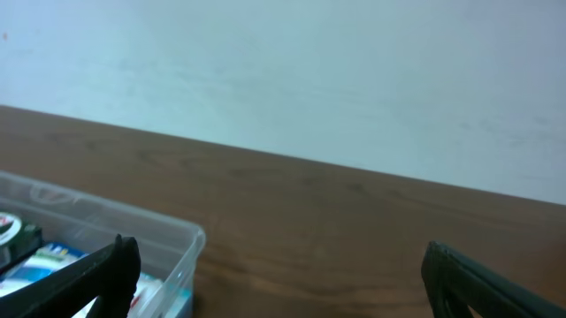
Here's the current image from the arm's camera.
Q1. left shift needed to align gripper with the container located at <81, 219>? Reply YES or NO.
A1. YES.

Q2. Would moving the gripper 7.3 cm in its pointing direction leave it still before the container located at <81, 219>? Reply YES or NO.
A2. YES.

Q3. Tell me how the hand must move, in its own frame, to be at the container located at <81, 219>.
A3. 20.1 cm left, 10.5 cm down, 16.2 cm forward.

